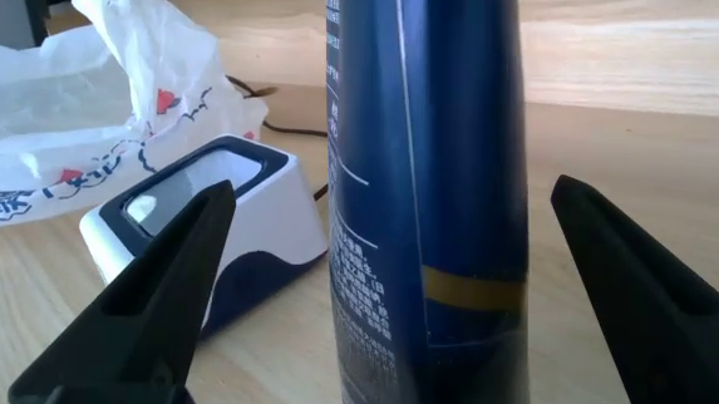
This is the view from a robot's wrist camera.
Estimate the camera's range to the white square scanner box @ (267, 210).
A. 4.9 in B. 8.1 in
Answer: B.
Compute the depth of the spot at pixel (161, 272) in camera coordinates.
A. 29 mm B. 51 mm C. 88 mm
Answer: C.
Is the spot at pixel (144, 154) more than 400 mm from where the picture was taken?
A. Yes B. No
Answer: B.
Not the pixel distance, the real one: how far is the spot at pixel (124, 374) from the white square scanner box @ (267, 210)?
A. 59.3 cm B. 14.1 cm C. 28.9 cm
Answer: B.
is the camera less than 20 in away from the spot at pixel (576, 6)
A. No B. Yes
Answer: B.
